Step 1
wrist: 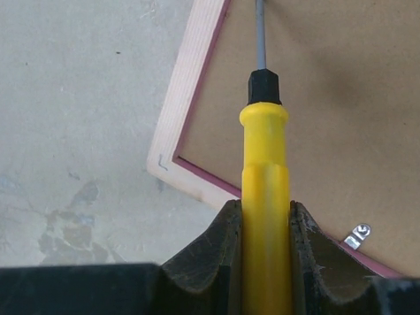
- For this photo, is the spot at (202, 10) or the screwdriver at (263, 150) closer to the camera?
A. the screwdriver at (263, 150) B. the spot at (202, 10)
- A.
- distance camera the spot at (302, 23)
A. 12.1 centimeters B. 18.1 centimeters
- B.
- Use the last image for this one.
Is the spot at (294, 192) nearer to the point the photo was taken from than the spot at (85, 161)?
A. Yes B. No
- A.
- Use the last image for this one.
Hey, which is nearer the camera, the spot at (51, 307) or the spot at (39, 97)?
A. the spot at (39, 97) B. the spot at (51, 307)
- B.
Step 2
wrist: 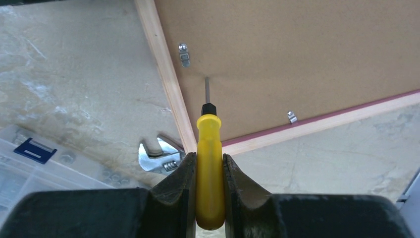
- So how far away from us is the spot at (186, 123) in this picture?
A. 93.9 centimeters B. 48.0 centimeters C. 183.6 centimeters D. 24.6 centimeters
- D.
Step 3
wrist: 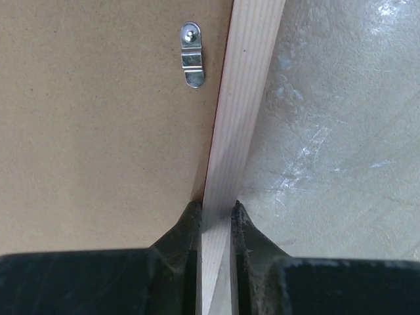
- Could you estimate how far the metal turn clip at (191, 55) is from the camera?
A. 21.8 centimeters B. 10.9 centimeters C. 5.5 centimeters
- B.
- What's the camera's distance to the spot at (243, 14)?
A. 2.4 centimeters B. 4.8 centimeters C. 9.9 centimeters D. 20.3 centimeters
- C.
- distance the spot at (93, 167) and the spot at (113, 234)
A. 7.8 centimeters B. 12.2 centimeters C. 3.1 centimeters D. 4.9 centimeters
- D.
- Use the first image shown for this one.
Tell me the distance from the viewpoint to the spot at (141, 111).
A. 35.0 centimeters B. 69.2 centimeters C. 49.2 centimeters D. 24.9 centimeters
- D.
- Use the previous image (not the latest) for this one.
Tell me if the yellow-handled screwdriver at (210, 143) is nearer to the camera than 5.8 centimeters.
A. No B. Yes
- A.
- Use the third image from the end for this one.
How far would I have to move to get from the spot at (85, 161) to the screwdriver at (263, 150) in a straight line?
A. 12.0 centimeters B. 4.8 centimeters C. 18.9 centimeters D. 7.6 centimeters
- C.
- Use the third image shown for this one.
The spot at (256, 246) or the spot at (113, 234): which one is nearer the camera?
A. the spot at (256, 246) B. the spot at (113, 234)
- A.
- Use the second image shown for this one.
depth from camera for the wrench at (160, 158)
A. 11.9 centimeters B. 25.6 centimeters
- B.
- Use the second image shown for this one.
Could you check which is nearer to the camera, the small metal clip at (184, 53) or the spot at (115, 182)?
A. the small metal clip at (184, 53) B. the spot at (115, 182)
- A.
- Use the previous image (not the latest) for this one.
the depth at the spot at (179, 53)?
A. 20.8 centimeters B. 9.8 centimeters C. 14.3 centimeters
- A.
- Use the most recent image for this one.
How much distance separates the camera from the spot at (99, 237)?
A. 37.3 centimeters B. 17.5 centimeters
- B.
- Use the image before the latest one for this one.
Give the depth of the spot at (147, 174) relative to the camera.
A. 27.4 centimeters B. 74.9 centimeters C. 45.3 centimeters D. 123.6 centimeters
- A.
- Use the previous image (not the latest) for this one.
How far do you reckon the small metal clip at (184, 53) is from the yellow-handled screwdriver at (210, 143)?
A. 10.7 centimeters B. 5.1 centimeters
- A.
